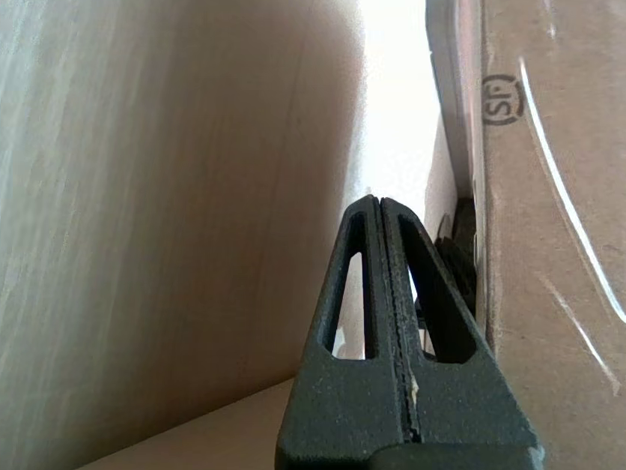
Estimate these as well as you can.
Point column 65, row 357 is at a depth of 183 mm.
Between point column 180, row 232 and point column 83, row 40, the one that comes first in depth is point column 83, row 40.
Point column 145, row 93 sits 206 mm from the camera.
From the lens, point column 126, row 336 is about 210 mm away.
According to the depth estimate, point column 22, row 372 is 169 mm from the camera.
